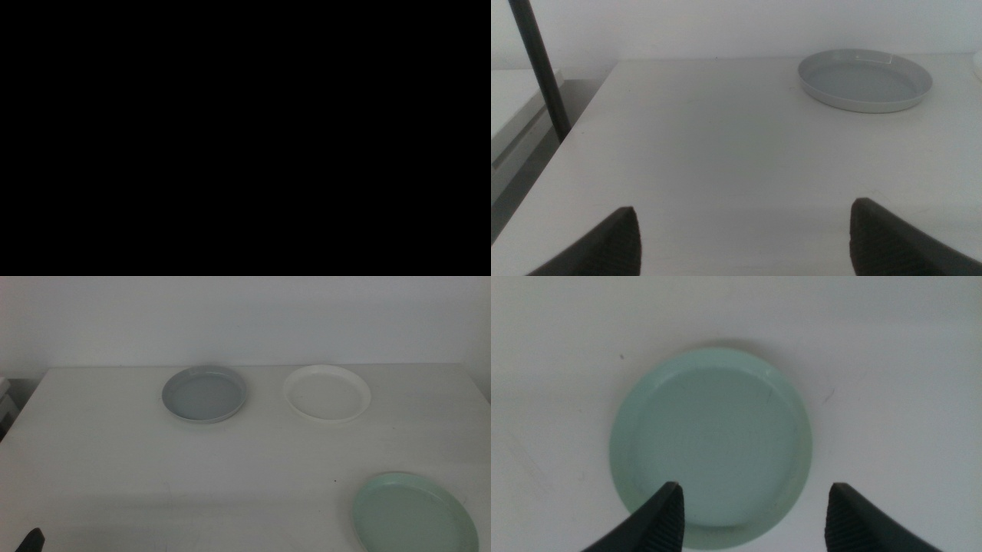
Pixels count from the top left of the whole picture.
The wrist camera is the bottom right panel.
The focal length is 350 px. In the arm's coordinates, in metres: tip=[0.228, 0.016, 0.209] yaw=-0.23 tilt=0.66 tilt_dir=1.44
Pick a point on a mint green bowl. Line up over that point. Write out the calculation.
Mint green bowl: pixel (711, 432)
Going straight down, the gripper lands at: (762, 519)
Gap right in the picture ~ -0.045 m
Gap up in the picture ~ 0.078 m
Picture right, in the arm's axes = (cos(yaw), sin(yaw)) = (cos(-0.23), sin(-0.23)) = (0.974, -0.228)
Picture up, in the arm's axes = (-sin(yaw), cos(yaw)) = (0.228, 0.974)
Move = gap right * picture right + gap up * picture up = -0.045 * (0.974, -0.228) + 0.078 * (0.228, 0.974) = (-0.026, 0.086) m
Target = tip + move = (0.228, 0.016) + (-0.026, 0.086) = (0.202, 0.102) m
Length of the move = sqrt((-0.026)**2 + 0.086**2) = 0.090 m
Already lined up (within 0.02 m)? 0.090 >= 0.02, so no
